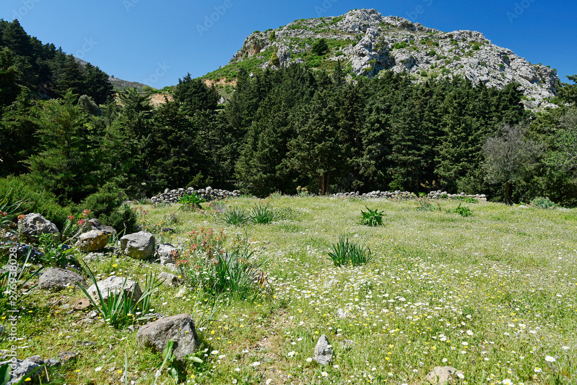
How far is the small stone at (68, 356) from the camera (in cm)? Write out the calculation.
Edges: (60, 361), (75, 352)
Actual span ≈ 19.1 cm
Apparent span = √((75 - 60)² + (361 - 352)²) = 17 px
Focal length ≈ 260 px
Distance from the camera = focal length × actual span / apparent span = 260 × 19.1 / 17 = 292.1 cm
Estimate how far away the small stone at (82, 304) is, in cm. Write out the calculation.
Edges: (73, 304), (90, 304)
Actual span ≈ 24.7 cm
Apparent span = 90 - 73 = 17 px
Distance from the camera = focal length × actual span / apparent span = 260 × 24.7 / 17 = 377.8 cm
